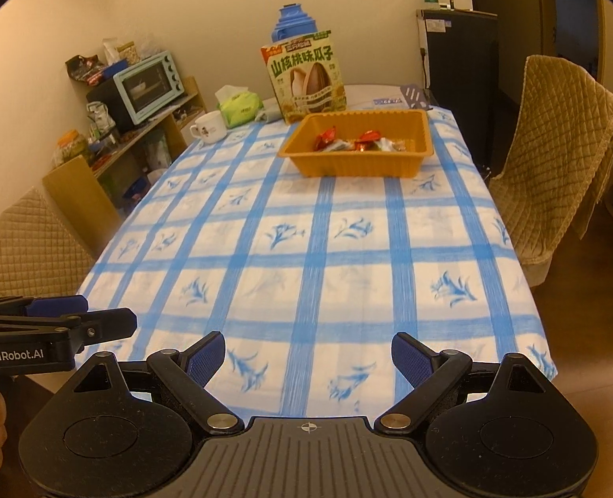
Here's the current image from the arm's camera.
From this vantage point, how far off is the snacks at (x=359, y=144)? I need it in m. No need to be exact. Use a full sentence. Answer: Relative to the camera, the snacks at (x=359, y=144) sits at a depth of 0.58m.
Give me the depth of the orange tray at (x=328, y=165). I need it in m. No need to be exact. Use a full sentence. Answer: The orange tray at (x=328, y=165) lies at roughly 0.52m from the camera.
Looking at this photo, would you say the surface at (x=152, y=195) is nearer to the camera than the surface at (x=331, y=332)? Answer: no
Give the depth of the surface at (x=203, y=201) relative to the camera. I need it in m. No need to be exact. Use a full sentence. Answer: The distance between the lens and the surface at (x=203, y=201) is 0.60m.
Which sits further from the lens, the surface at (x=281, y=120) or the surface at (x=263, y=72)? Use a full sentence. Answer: Of the surface at (x=263, y=72) and the surface at (x=281, y=120), the one with the larger depth is the surface at (x=263, y=72).
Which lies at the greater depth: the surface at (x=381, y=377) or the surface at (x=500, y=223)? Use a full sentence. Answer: Comparing the surface at (x=381, y=377) with the surface at (x=500, y=223), the object at greater depth is the surface at (x=500, y=223).
